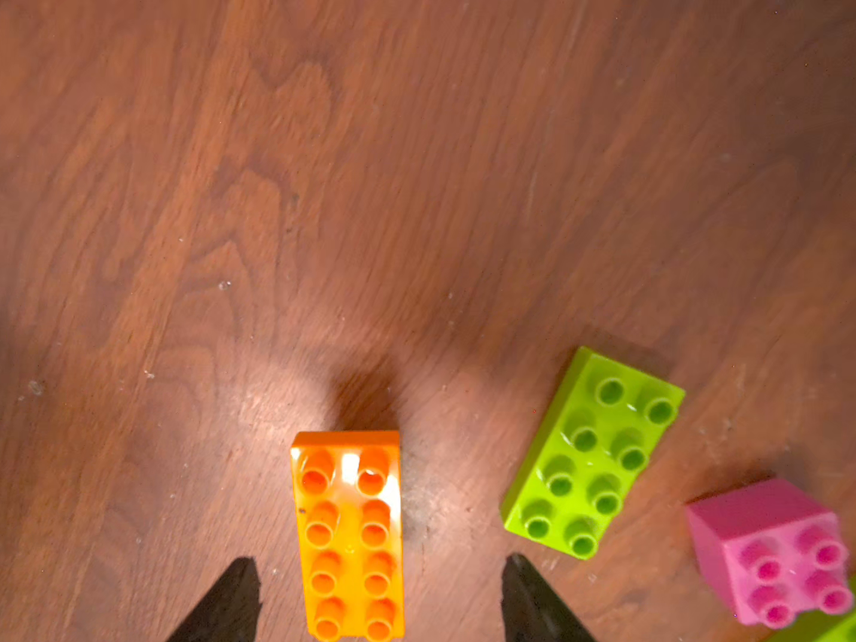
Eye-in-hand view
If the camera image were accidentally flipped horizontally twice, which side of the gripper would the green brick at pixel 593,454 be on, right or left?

right

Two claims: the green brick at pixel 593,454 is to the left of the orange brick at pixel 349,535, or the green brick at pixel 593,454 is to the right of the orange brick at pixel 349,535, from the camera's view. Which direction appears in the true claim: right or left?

right

